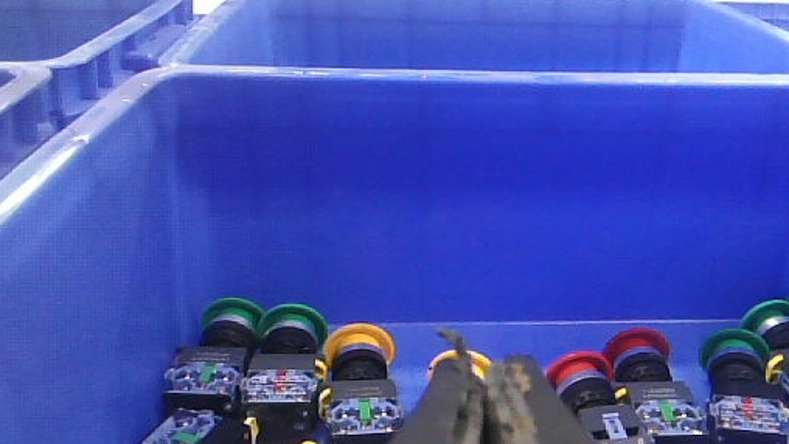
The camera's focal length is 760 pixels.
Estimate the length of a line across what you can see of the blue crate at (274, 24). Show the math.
True size ≈ 42.7 cm
Opposite edges: (198, 24), (787, 34)
Size in the image = √((787 − 198)² + (34 − 24)²) = 589 px
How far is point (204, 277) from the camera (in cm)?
43.2
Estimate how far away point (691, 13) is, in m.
0.726
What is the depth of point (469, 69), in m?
0.744
